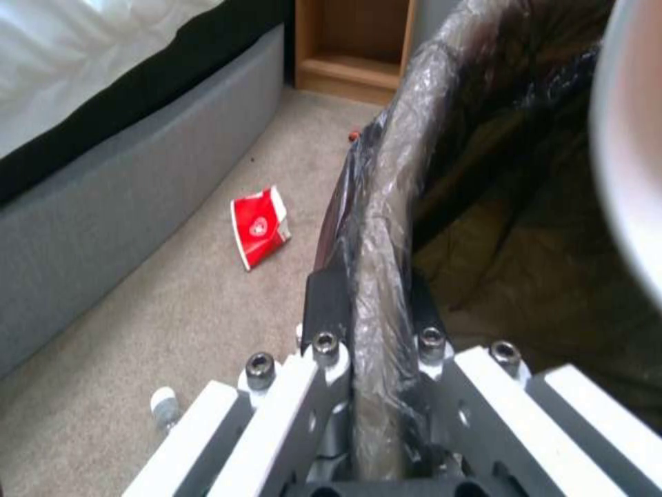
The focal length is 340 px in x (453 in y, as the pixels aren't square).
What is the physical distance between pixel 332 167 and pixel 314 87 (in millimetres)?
460

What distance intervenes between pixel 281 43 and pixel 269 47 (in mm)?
82

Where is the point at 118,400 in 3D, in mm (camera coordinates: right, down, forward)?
(-283, 149, 445)

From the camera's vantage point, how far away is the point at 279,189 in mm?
787

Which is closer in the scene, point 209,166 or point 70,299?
point 70,299

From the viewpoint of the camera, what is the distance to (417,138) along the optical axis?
123 mm

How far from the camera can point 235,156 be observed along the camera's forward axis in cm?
81.5

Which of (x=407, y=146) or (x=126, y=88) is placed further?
(x=126, y=88)

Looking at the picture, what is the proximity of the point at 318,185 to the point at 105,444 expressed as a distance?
21.91 inches

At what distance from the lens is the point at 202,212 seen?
70.9 cm

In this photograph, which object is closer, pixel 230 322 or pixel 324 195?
pixel 230 322

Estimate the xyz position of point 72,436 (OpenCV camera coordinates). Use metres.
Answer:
(-0.318, 0.172, 0.411)

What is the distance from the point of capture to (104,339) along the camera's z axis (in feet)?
1.641

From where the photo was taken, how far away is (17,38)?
32.6 cm

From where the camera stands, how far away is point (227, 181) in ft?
2.585

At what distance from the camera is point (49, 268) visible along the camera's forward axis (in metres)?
0.455

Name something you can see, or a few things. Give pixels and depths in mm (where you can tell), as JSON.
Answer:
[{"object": "trash bin", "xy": [386, 179]}, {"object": "small red cup", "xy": [259, 226], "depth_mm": 668}]

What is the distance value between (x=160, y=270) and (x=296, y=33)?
851 mm
